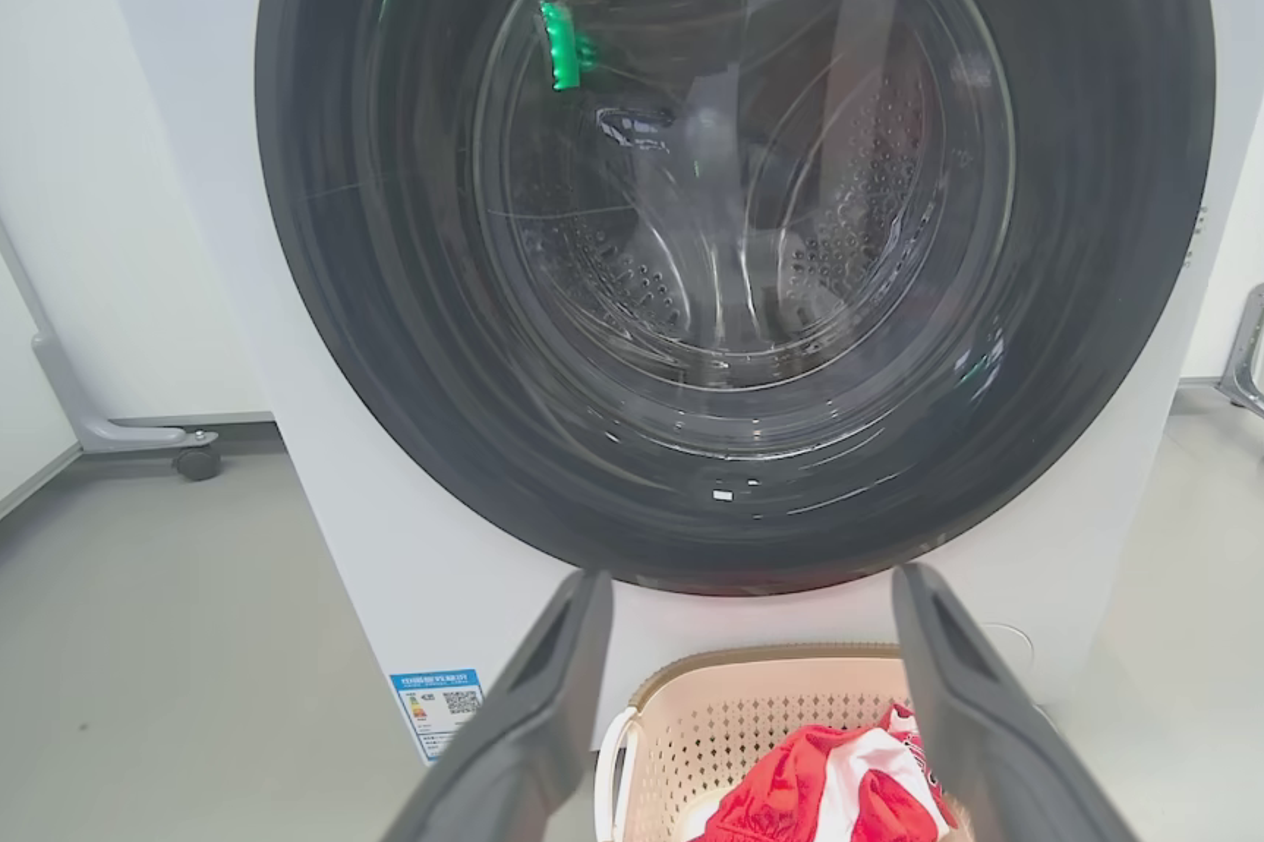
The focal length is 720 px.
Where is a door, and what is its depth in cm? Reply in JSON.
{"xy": [387, 385], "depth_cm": 40.5}
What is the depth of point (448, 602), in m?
0.54
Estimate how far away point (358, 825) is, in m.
0.52
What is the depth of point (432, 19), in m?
0.34
